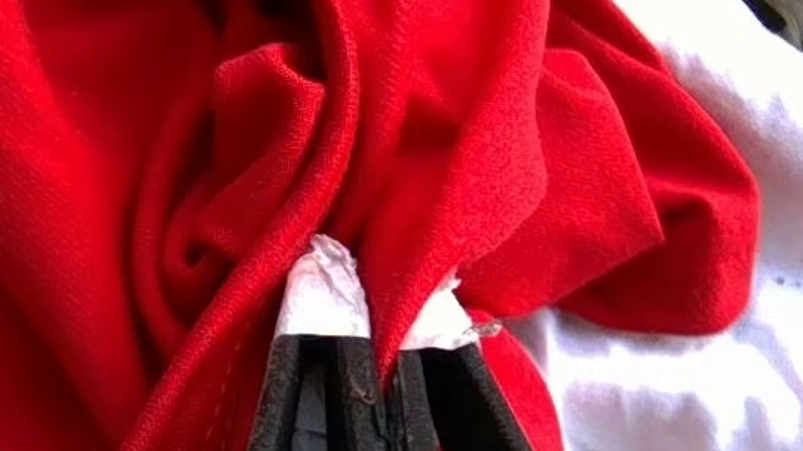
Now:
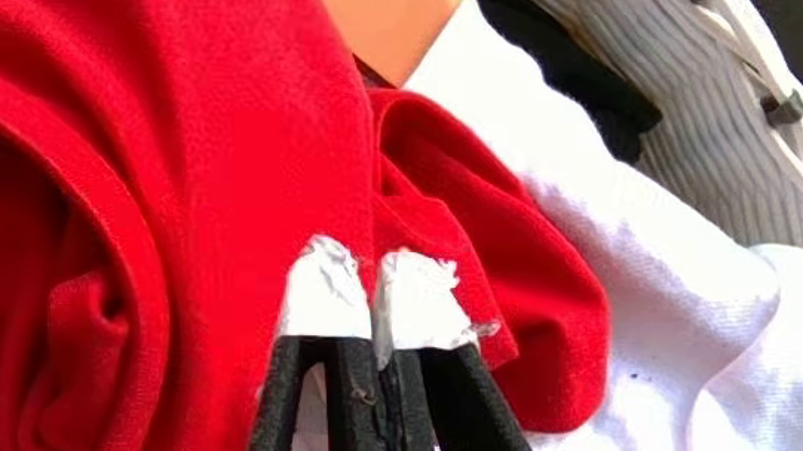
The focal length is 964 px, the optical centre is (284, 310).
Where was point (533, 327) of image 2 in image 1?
[680, 207]
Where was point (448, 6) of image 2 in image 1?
out of view
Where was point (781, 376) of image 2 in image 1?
out of view
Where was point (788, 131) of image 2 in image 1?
out of view
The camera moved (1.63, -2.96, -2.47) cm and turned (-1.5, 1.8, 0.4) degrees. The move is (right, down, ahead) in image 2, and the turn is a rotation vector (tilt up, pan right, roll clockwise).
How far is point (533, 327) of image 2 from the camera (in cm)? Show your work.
Same point in image 1: (680, 207)
Lens distortion: small
With the camera's turn undone = (680, 207) rotated by (1.5, -1.8, -0.4) degrees = (645, 180)
Shift in y = 180 - 327 = -147 px
Pixels from centre = 180 - 310 = -130 px
Depth = (focal length * move down - pixels from centre * move ahead) / shift = (964 * (-2.96) - (-130) * (-2.47)) / (-147) = (-2853.44 - 321.1) / (-147) = -3174.54 / (-147) = 21.6 cm
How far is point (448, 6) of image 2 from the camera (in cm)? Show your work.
Same point in image 1: out of view, so can't triangulate
Depth: about 23.2 cm
